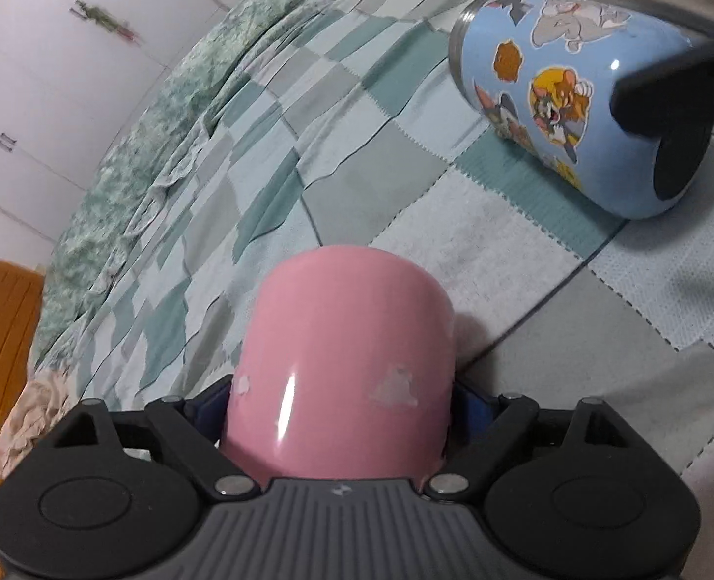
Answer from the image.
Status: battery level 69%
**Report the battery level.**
69%

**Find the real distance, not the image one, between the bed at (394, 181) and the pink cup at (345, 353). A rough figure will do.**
~17 cm

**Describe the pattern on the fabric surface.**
It has a patchwork of grey, white and green-teal blocks with stitched lines.

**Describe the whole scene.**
A black gripper is around a glossy pink cup-like object on a patchwork fabric surface. A light blue cylindrical object with cartoon pictures lies at the upper right. Pale panels and a bit of orange-brown wood are visible on the left.

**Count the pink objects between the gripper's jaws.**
One.

